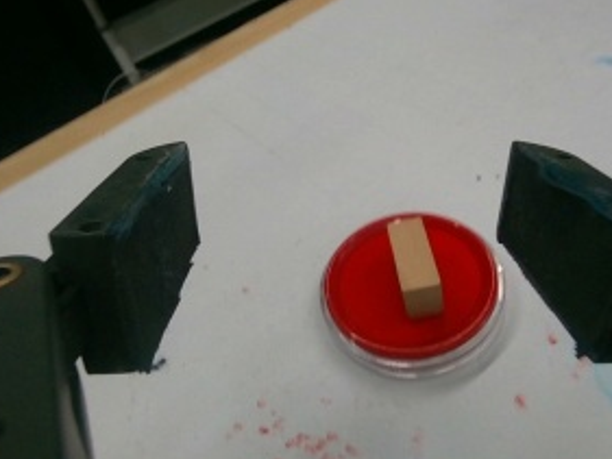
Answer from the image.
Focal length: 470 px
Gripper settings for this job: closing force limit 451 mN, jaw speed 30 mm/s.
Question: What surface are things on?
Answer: They are on a white surface with some reddish specks and a light wood-coloured edge.

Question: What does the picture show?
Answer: Dark gripper jaws are held above a white surface, where a small tan block sits on a round red object with a clear rim.

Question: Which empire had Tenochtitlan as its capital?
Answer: The Aztec Empire

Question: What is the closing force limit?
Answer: 451 mN

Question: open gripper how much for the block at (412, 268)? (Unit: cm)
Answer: approximately 1.4 centimeters

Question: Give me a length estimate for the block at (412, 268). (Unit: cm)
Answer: approximately 4.1 centimeters

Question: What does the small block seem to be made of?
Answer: Wood, it seems

